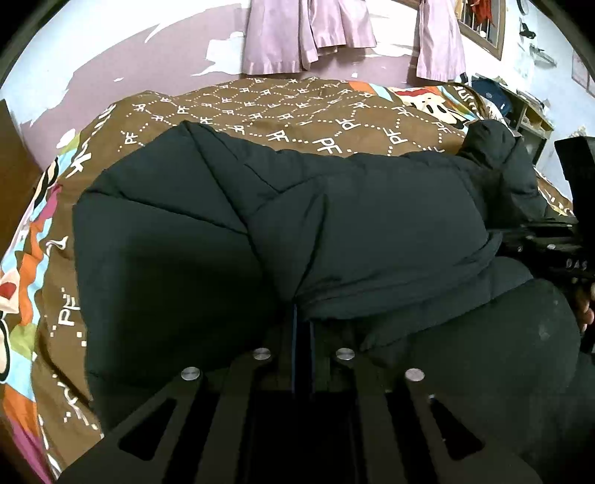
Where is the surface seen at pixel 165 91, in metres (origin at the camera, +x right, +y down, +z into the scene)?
(-0.466, -0.549, 0.545)

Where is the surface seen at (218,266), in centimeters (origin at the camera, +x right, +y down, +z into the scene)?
(-4.1, 0.8, 11.0)

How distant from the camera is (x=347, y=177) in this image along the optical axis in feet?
0.415

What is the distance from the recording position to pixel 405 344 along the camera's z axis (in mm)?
100

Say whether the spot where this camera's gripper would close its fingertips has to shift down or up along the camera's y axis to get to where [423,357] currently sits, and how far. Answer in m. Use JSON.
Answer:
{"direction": "down", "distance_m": 0.021}

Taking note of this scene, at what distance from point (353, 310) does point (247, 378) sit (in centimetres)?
5.8

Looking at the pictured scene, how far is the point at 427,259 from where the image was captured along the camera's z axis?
108 mm

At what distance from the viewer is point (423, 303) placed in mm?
106

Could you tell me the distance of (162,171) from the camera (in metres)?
0.109

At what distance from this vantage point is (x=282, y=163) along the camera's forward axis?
5.10 inches

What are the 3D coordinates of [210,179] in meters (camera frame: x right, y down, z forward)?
(-0.050, -0.040, 0.118)

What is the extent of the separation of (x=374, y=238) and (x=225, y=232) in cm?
7.8

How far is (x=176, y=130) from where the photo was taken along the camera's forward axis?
0.384 feet

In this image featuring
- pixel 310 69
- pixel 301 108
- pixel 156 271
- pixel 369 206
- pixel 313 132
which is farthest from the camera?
pixel 310 69

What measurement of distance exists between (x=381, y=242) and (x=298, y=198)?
0.050 metres

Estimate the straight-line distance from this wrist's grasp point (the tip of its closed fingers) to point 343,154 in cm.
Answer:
19.1

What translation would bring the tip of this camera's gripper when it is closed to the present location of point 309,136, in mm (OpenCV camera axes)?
(14, -183, 141)

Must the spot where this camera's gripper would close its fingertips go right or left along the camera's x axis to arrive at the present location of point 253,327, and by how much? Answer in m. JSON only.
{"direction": "left", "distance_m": 0.023}

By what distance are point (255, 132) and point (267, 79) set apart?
1.425 feet

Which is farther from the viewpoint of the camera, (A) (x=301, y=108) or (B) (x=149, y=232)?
(A) (x=301, y=108)

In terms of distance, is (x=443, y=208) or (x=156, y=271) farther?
(x=443, y=208)

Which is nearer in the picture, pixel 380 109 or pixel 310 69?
pixel 380 109

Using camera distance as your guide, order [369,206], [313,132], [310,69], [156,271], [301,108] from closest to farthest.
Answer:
[156,271] → [369,206] → [313,132] → [301,108] → [310,69]

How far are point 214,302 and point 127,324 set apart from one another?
0.046m

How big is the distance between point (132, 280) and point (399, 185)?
0.512ft

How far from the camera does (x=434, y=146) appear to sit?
0.854 feet

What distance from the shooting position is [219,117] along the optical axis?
40.2 centimetres
